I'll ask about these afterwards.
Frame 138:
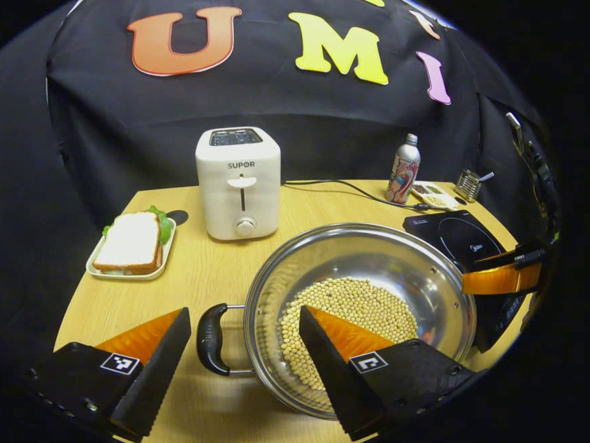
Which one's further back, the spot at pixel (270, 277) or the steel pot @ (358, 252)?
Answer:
the steel pot @ (358, 252)
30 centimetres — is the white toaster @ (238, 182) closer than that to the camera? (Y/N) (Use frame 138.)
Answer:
Y
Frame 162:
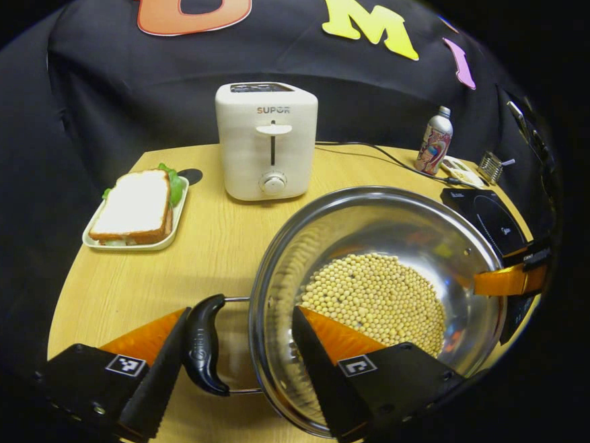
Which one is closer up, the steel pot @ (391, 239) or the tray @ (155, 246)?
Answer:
the tray
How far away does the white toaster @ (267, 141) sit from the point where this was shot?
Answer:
21 centimetres
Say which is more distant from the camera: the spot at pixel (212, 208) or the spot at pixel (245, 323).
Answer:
the spot at pixel (212, 208)
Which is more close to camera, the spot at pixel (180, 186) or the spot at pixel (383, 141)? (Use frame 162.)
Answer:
the spot at pixel (180, 186)
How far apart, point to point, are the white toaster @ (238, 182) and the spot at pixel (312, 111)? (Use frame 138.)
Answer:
42 centimetres
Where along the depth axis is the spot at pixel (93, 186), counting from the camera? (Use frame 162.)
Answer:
36 centimetres
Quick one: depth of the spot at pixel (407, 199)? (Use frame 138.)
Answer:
49 centimetres
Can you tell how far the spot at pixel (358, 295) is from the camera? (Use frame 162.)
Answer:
19 centimetres
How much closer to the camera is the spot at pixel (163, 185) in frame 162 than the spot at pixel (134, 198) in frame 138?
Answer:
18 centimetres
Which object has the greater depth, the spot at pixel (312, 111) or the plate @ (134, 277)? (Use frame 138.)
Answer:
the spot at pixel (312, 111)
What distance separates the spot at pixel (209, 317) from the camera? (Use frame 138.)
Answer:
15 centimetres
